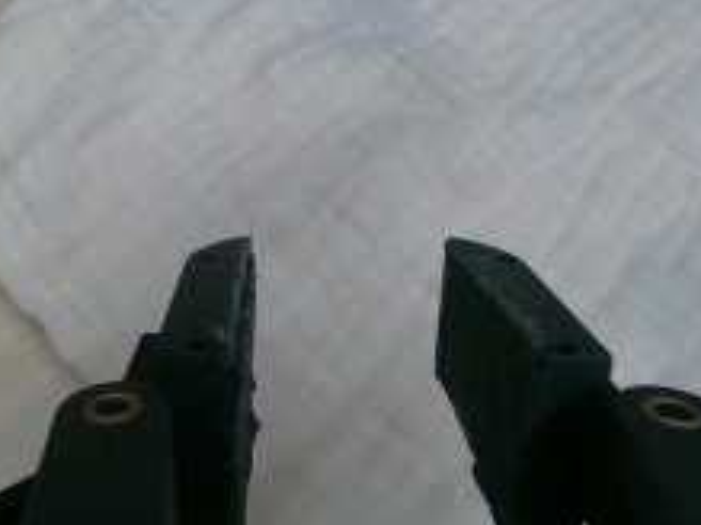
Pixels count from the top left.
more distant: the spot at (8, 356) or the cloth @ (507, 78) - the cloth @ (507, 78)
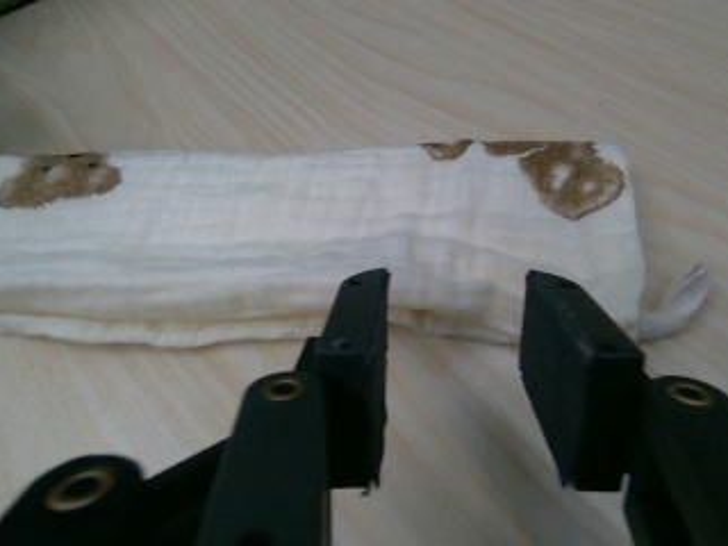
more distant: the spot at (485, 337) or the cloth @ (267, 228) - the cloth @ (267, 228)
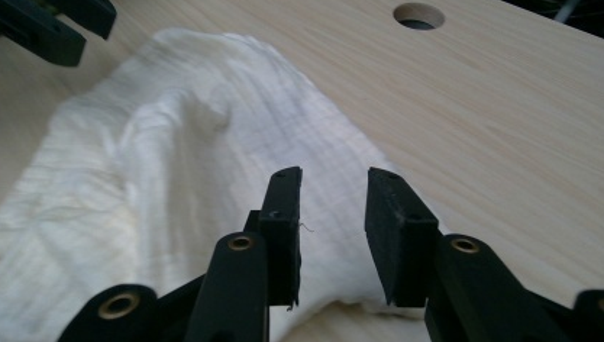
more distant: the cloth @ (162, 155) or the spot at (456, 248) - the cloth @ (162, 155)
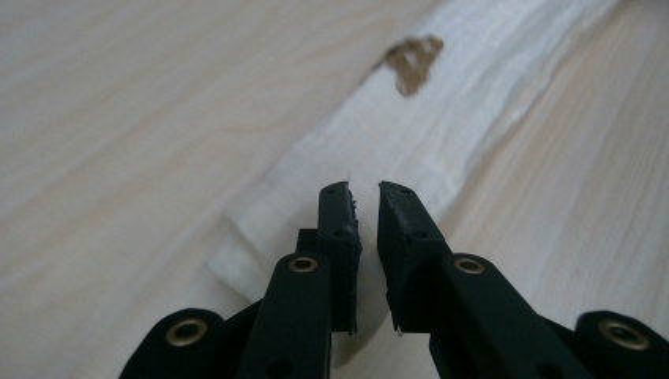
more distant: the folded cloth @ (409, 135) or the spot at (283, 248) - the folded cloth @ (409, 135)
